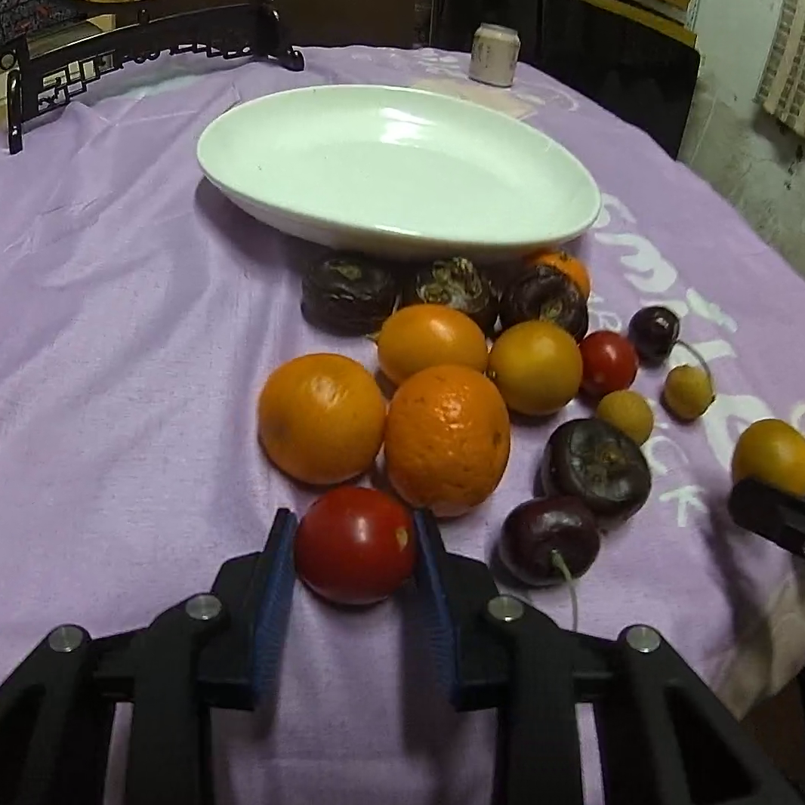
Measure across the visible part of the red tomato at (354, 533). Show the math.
Actual size ≈ 3.3 cm
Edge pixels: (354, 485), (354, 606)
Size in pixels = 606 − 485 = 121 px
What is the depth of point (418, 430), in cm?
12.7
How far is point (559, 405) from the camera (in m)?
0.163
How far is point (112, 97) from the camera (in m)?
0.452
